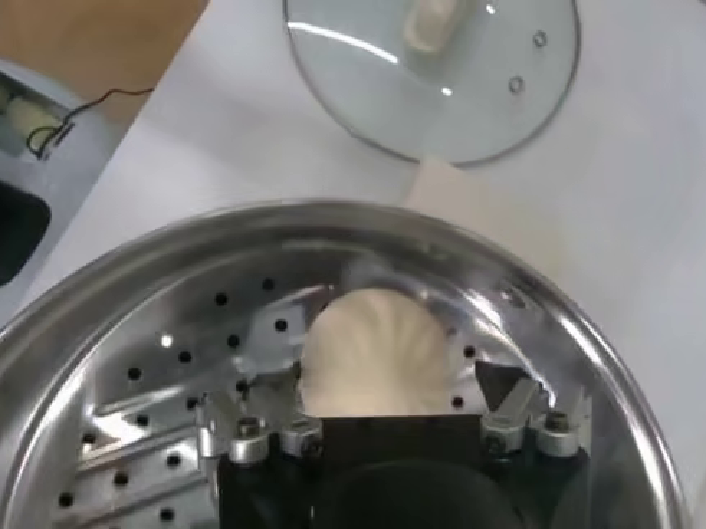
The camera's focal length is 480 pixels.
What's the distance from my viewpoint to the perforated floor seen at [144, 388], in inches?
10.1 inches.
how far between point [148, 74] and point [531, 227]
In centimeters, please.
107.1 centimeters.
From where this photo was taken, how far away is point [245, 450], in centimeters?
14.2 centimeters.
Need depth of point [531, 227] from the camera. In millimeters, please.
430 millimeters.
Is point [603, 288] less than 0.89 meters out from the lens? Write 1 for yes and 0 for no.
1
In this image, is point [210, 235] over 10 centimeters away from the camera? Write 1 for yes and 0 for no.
1
